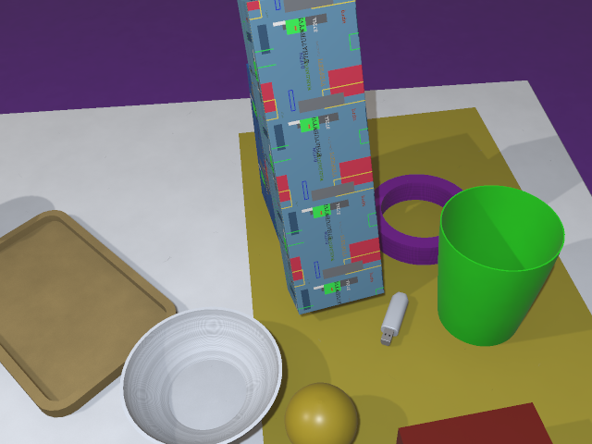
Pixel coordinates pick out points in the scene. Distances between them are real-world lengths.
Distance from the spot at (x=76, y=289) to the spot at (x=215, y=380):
17.1 cm
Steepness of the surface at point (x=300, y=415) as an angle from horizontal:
38 degrees
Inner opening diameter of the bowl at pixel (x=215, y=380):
11.7 cm
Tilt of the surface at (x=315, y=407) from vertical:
80 degrees
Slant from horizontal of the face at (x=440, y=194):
90 degrees
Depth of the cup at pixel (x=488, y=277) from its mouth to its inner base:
10.5 cm
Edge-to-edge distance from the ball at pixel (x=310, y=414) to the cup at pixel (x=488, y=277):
11.2 cm
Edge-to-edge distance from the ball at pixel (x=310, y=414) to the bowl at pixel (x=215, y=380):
1.0 cm
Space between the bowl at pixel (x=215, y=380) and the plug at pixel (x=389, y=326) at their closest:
9.0 cm
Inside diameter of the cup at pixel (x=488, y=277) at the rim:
8.7 cm
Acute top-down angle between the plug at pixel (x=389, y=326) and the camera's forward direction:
25 degrees
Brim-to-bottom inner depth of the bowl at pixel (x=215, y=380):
3.1 cm
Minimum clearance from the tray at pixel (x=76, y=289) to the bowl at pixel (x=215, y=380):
2.0 cm
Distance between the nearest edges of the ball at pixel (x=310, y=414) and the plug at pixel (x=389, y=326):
6.9 cm
